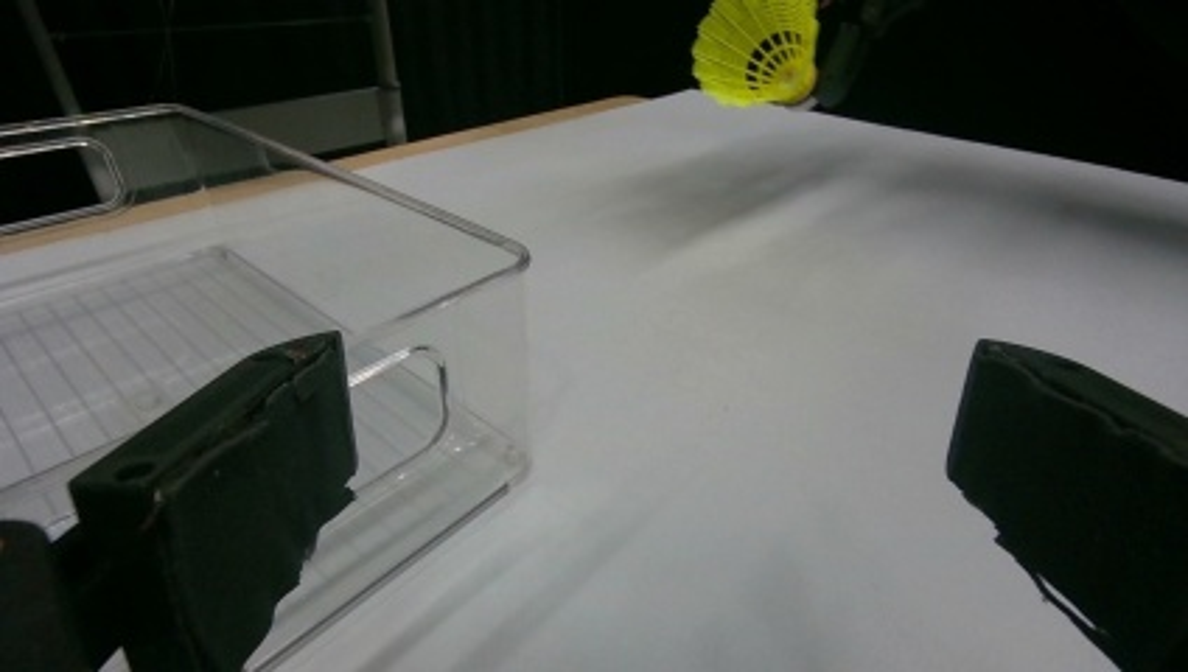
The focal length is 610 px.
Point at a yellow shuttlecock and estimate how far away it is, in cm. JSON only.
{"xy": [757, 35], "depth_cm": 30.6}
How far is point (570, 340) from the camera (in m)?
0.266
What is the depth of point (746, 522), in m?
0.188
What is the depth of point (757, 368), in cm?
25.5
